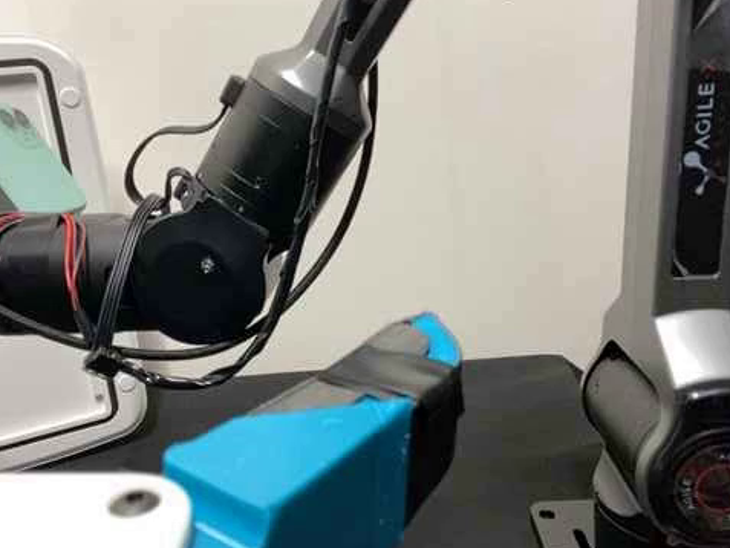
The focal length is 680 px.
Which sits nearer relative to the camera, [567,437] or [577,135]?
[567,437]

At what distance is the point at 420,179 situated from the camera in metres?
0.729

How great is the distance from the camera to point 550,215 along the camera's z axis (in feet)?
2.497

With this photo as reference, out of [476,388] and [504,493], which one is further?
[476,388]

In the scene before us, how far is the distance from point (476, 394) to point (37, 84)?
49.9 cm

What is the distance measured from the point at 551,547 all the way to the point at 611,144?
0.442 meters

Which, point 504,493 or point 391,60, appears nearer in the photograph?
point 504,493

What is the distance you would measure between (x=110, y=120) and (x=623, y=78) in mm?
528

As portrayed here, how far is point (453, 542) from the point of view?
19.61 inches

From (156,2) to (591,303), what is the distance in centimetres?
56.3

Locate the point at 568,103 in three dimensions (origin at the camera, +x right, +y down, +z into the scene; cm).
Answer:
(21.2, -17.9, 73.2)

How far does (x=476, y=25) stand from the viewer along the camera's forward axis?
27.41 inches

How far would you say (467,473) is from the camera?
1.895ft

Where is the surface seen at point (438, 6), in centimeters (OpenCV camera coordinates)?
(7.2, -26.6, 68.6)

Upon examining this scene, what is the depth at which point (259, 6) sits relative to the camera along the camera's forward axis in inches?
26.24

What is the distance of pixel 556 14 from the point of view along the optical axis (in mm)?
707

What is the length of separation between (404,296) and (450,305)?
5.3 cm

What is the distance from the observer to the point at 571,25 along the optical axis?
712 millimetres

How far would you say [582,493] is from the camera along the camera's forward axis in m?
0.546

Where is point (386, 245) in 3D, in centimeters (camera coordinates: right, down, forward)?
(2.3, -3.1, 74.9)

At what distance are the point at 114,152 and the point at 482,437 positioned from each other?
453 mm
